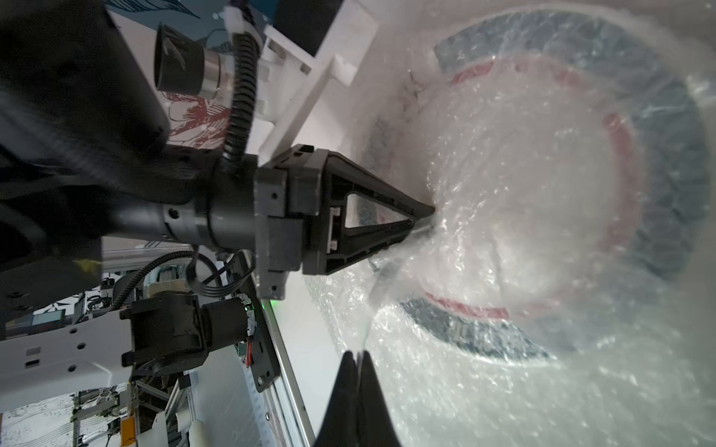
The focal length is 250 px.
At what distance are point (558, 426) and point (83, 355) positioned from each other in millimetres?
368

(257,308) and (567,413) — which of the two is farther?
(257,308)

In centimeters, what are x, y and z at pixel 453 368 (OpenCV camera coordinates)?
(6.6, 9.2, 16.8)

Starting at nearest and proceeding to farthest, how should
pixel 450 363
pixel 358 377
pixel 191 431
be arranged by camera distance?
1. pixel 358 377
2. pixel 450 363
3. pixel 191 431

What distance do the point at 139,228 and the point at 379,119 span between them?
18.0 centimetres

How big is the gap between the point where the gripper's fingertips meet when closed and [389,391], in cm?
14.2

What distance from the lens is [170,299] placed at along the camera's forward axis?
299mm

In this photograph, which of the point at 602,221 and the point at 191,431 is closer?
the point at 602,221

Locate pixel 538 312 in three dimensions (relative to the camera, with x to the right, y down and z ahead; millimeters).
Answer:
(98, 46, 134)

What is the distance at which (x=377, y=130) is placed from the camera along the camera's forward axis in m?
0.217

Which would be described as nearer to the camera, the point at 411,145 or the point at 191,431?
the point at 411,145

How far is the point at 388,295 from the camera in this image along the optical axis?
0.207 metres

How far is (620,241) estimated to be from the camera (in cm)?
11.5

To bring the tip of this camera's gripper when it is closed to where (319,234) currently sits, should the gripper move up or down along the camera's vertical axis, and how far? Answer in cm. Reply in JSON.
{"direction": "up", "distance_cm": 4.3}

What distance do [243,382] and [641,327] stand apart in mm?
494

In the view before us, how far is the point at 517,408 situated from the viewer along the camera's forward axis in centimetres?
14.3

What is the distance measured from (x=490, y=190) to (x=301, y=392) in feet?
1.008

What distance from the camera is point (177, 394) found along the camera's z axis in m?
0.689

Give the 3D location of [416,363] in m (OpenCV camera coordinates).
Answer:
(0.047, 0.100, 0.189)

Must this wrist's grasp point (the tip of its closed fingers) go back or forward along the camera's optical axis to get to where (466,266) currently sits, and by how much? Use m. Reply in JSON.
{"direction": "forward", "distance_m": 0.064}

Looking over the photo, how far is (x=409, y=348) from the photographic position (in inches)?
7.60

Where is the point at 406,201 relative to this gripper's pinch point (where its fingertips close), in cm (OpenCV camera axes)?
(3.1, -6.2, 6.2)

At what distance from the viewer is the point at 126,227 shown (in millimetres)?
130

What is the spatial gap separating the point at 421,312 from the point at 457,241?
57 millimetres

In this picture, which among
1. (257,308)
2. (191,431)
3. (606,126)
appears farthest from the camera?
(191,431)

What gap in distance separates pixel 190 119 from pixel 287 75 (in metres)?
0.414

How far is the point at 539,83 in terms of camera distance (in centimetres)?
13.6
